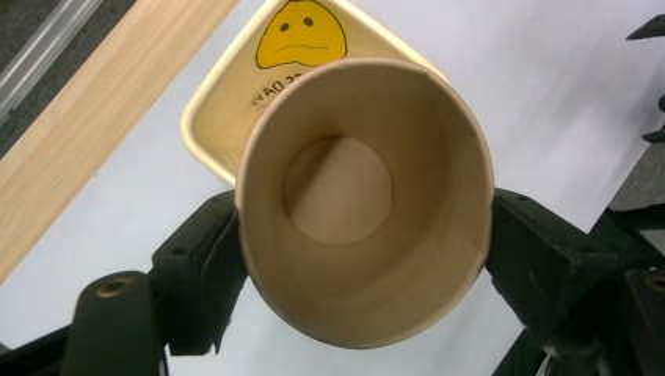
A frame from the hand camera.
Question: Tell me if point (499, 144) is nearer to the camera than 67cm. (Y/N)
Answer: Y

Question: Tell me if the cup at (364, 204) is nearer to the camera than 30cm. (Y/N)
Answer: Y

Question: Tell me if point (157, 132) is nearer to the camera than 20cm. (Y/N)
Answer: N

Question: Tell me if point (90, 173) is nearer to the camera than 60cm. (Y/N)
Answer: Y

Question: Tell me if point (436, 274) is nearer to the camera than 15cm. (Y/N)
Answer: Y

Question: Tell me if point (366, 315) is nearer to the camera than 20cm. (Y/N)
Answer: Y

